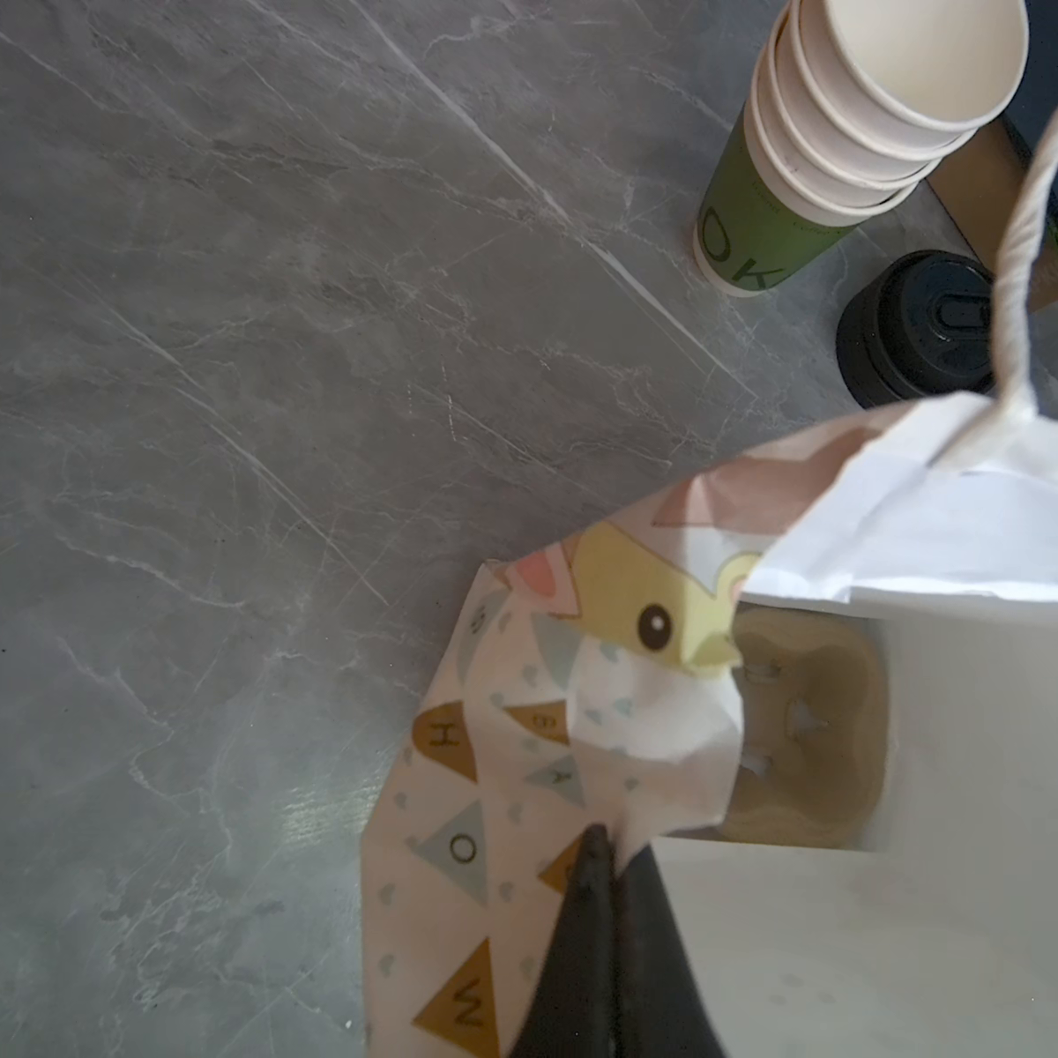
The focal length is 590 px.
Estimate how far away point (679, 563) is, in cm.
8.9
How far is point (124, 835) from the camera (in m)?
0.269
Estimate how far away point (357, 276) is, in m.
0.316
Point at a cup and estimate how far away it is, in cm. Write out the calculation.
Pixel: (915, 68)
Edge pixels: (814, 75), (1022, 75)
Size in pixels = 1022 - 814 = 208 px
Physical size: about 7.9 cm
Distance = focal length * physical size / size in pixels = 590 * 7.9 / 208 = 22.4 cm
